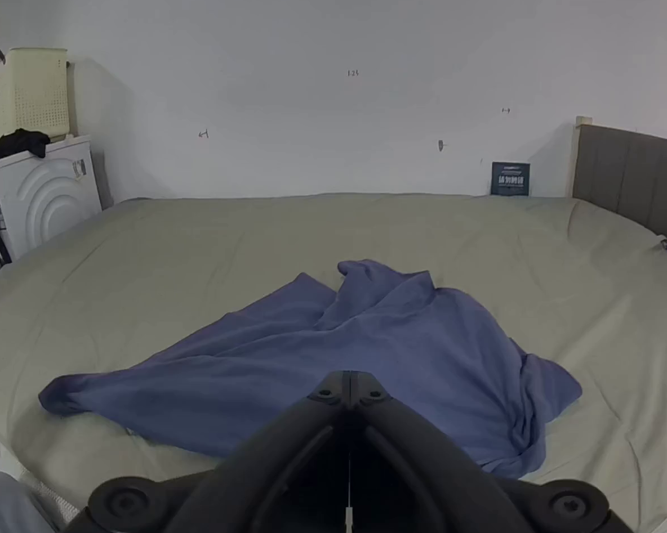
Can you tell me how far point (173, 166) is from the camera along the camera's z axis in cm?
130.3

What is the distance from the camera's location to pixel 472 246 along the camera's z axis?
0.686 meters

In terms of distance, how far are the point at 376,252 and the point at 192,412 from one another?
0.491 m

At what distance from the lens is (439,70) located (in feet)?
3.307

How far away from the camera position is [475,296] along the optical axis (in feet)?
1.685

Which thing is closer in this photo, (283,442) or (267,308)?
(283,442)

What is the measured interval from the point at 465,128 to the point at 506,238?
2.026 ft

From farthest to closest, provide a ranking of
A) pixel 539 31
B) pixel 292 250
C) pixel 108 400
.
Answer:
1. pixel 539 31
2. pixel 292 250
3. pixel 108 400

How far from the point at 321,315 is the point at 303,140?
2.980 ft

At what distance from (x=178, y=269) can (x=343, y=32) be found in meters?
1.011

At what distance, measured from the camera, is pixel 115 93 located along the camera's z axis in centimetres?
116.4

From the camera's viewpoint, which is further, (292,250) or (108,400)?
(292,250)

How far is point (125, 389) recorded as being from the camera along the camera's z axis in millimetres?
337

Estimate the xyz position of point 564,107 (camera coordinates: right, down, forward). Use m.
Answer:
(0.956, -0.644, 0.981)

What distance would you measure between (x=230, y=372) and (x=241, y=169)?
1074 millimetres

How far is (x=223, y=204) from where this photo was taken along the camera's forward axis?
1109 millimetres

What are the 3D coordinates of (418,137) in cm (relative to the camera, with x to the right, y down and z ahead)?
(32.6, -49.8, 113.6)

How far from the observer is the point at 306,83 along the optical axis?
1.089 meters

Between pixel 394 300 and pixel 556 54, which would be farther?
pixel 556 54

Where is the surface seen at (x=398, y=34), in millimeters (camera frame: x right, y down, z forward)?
(234, -864, 964)

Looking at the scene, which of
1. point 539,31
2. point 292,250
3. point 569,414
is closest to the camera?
point 569,414

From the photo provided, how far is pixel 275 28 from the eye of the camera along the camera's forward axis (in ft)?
3.282

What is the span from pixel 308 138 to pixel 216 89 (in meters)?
0.455
